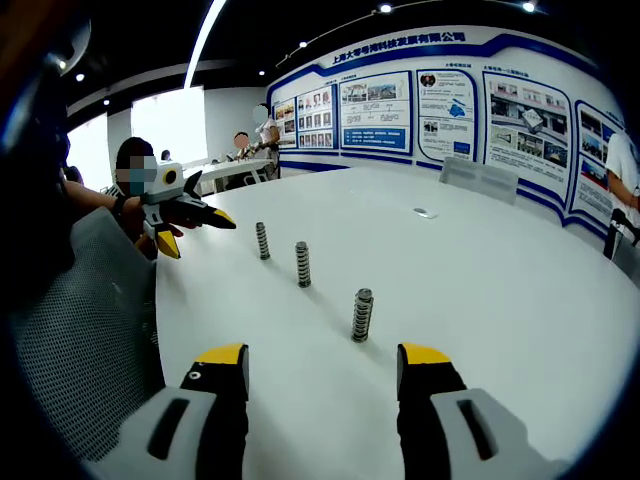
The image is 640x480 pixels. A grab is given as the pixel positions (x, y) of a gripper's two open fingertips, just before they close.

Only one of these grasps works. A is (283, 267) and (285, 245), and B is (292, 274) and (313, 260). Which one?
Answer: B

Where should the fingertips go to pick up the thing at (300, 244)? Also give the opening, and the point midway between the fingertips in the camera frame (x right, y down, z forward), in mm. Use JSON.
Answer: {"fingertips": [[284, 269], [321, 264]], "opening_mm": 44, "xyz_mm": [-25, 24, 252]}

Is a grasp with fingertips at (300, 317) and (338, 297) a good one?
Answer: No

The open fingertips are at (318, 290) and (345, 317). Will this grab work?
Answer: No

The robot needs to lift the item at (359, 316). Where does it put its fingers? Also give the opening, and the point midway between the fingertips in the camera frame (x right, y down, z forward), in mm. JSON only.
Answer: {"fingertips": [[348, 328], [373, 309]], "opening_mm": 33, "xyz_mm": [33, 63, 177]}

